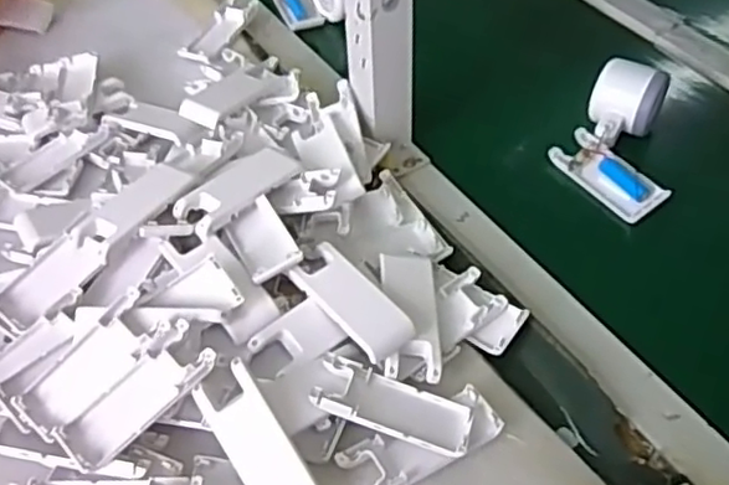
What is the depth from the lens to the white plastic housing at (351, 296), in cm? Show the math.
Opposite edges: (319, 246), (411, 339)
Actual size across the view: about 9.0 cm
Size in the image = sqrt((411 - 319)^2 + (339 - 246)^2) = 131 px
Focal length: about 750 px
Distance from the camera = focal length * actual size / size in the image = 750 * 9.0 / 131 = 51.5 cm
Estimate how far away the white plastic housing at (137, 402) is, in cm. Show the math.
Opposite edges: (79, 465), (209, 349)
Actual size across the view: about 11.0 cm
Size in the image = sqrt((209 - 79)^2 + (465 - 349)^2) = 174 px
Distance from the camera = focal length * actual size / size in the image = 750 * 11.0 / 174 = 47.4 cm
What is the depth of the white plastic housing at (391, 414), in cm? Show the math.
Opposite edges: (314, 379), (470, 439)
Actual size across the view: about 10.8 cm
Size in the image = sqrt((470 - 314)^2 + (439 - 379)^2) = 167 px
Distance from the camera = focal length * actual size / size in the image = 750 * 10.8 / 167 = 48.5 cm
